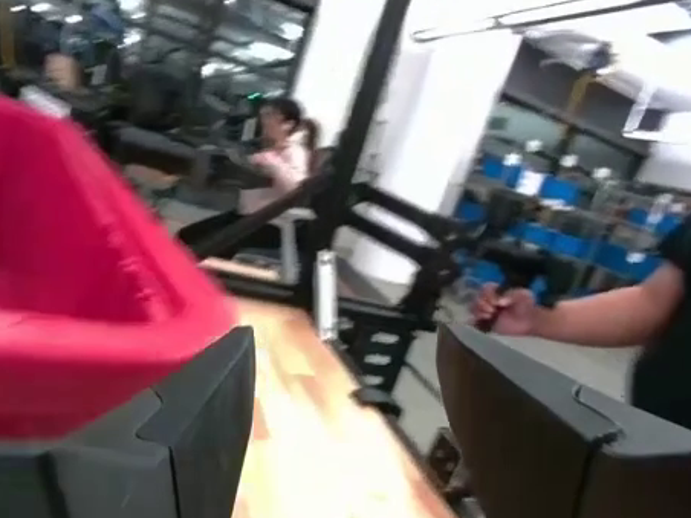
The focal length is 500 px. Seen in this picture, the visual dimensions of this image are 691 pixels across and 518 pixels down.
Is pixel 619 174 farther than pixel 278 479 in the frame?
Yes

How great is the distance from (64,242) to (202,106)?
37.7 centimetres

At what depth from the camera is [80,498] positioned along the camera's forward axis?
37mm

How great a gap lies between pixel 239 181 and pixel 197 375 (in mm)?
600

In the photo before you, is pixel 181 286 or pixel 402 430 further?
pixel 402 430

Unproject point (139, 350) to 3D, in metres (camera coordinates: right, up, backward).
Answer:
(-0.048, -0.022, -0.113)

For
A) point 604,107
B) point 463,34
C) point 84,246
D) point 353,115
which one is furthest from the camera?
point 604,107

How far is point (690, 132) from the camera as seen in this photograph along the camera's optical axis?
5.51m

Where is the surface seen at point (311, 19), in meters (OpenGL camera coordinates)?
(-0.319, 2.177, -4.471)

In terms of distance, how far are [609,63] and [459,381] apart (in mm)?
6474

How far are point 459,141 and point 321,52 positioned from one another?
5.559ft

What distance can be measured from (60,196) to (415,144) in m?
5.01

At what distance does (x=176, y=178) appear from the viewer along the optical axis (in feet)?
2.16

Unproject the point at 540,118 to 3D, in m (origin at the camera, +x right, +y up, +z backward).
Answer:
(2.187, 1.589, -5.766)

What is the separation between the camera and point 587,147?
5.86 m

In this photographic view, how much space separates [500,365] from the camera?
0.274 feet

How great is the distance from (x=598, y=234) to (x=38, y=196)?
6.32m

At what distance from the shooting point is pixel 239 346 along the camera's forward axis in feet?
0.30

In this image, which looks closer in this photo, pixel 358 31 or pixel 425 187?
pixel 358 31

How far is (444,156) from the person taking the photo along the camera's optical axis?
17.072 ft

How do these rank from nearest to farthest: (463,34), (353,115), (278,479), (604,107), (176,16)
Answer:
(278,479)
(353,115)
(176,16)
(463,34)
(604,107)

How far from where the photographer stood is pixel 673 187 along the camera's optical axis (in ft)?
18.29

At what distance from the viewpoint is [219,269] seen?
33.18 inches
